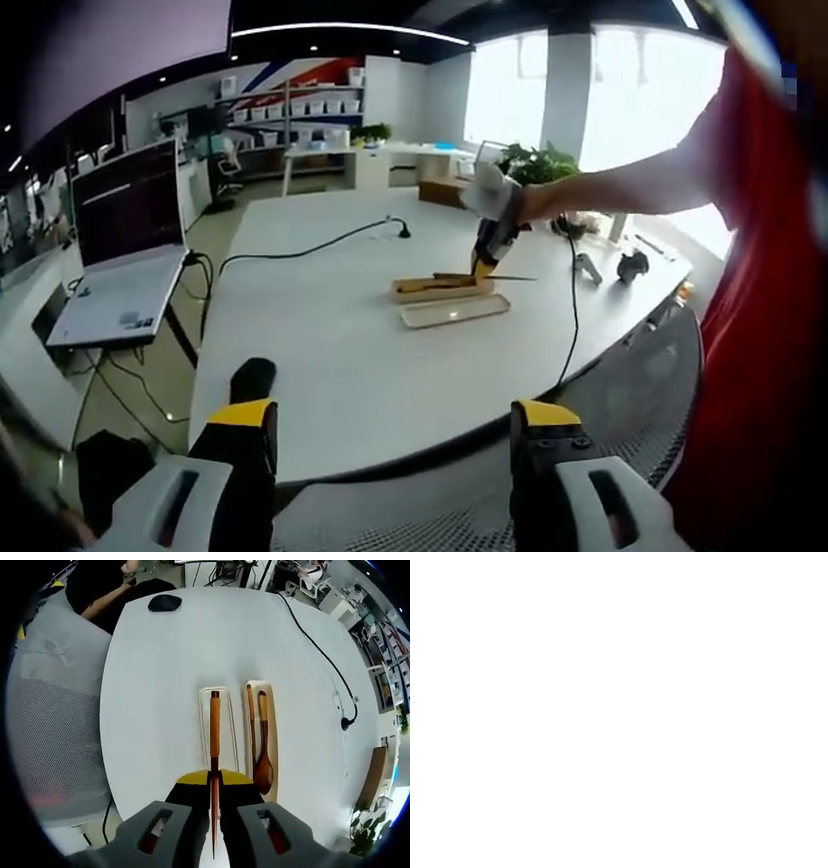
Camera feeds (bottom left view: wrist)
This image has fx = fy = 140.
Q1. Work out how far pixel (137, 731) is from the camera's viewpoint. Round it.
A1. around 22 centimeters

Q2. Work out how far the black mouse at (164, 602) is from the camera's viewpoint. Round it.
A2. around 26 centimeters

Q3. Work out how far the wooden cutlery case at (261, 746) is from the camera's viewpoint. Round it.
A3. around 22 centimeters

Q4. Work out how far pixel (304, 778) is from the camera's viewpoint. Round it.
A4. around 21 centimeters

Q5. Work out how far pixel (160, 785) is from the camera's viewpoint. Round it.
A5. around 20 centimeters

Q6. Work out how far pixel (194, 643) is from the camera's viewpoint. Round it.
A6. around 26 centimeters

